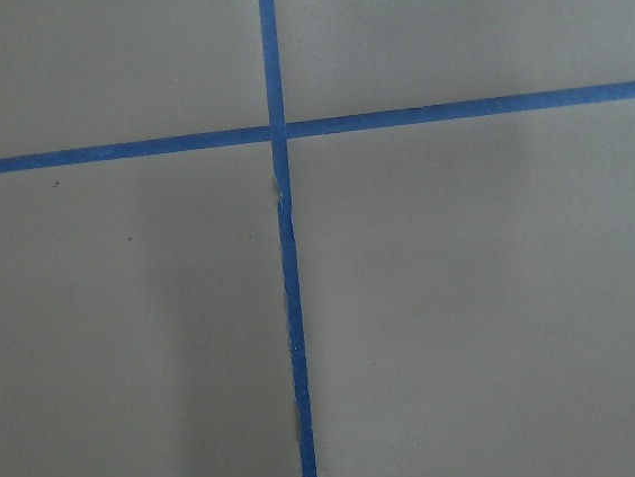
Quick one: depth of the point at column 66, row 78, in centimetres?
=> 36.3
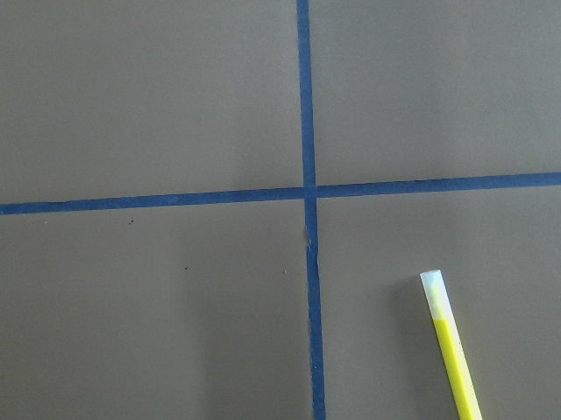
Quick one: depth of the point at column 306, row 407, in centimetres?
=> 33.1
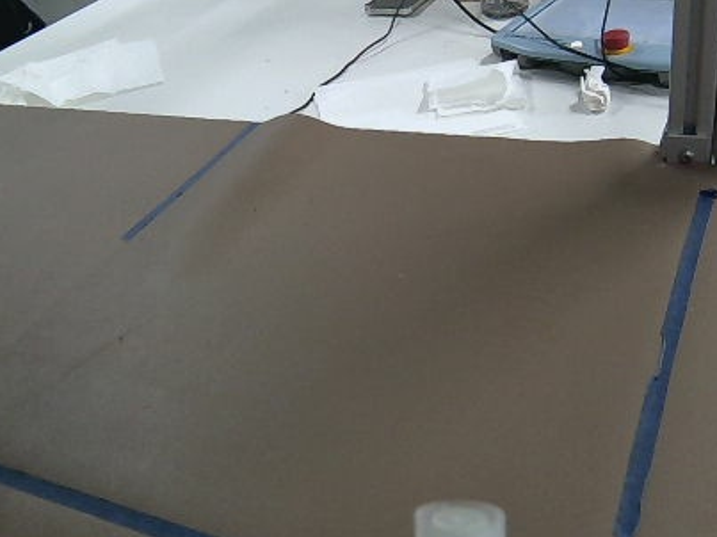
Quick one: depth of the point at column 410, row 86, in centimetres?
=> 102.3
